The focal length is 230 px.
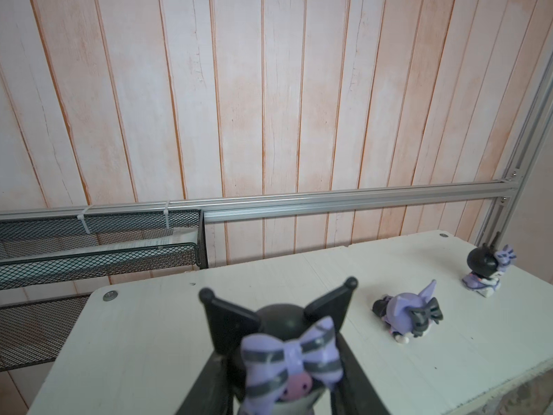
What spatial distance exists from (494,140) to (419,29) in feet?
1.068

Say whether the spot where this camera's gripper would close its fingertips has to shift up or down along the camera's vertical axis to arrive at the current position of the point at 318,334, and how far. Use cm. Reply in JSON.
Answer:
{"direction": "up", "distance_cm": 1.9}

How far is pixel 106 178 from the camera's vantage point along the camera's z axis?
1.217 feet

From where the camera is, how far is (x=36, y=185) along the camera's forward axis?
1.151ft

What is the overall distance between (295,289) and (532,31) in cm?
68.9

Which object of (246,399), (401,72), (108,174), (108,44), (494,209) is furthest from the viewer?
(494,209)

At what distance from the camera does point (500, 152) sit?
55.2 cm

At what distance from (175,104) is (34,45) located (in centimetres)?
16.4

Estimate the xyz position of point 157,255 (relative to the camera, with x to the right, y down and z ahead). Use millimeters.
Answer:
(-137, 52, 272)

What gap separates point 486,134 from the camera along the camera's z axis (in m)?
0.526

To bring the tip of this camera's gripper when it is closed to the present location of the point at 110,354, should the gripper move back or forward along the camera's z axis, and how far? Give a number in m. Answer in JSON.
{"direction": "forward", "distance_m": 0.086}

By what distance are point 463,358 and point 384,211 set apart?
1.218 ft

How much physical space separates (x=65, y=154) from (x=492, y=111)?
0.816m

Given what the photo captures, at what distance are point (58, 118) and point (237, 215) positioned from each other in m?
0.274

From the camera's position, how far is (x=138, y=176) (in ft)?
1.250

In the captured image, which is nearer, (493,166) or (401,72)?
(401,72)

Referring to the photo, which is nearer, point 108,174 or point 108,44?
point 108,44

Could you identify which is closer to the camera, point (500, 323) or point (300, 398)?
point (300, 398)

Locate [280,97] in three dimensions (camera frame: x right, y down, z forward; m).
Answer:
(0.007, -0.174, 0.396)

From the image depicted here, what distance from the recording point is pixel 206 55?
0.351m

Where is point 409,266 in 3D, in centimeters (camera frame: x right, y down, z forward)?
(16.5, 6.9, 28.2)

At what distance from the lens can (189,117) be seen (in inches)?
14.66

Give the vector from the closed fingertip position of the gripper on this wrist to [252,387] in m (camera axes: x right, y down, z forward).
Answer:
(-0.010, -0.008, -0.033)

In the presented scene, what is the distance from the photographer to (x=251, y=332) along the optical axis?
0.231 feet

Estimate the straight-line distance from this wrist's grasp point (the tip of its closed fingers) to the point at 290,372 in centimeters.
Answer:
3.3

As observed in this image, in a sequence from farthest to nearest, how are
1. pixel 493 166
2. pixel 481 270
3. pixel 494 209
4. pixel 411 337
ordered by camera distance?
pixel 494 209
pixel 493 166
pixel 481 270
pixel 411 337

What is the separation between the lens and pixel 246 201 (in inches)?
15.56
